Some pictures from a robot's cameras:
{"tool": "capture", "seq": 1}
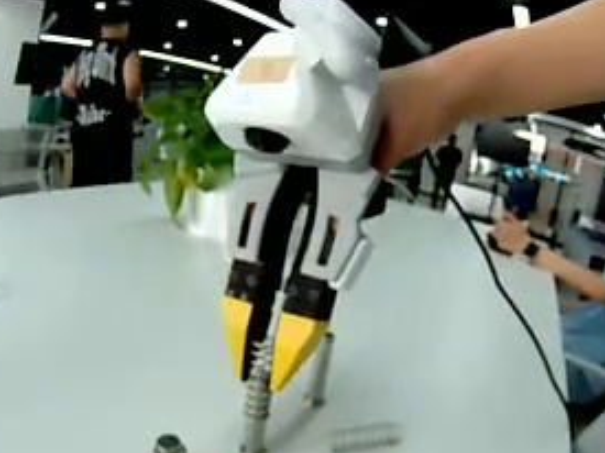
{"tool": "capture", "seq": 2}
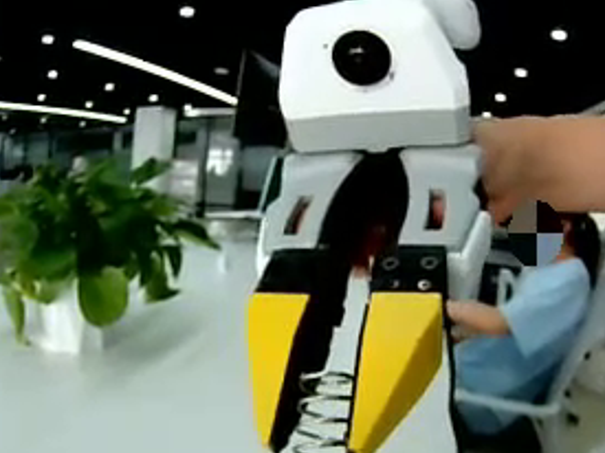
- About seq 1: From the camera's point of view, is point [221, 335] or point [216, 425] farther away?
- Point [221, 335].
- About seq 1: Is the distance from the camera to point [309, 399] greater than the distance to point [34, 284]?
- No.
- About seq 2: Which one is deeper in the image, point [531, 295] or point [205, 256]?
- Point [205, 256].
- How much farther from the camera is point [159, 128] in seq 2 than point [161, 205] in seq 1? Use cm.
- 498.1 centimetres.
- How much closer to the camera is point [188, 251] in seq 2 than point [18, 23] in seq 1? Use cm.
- 317.7 centimetres.
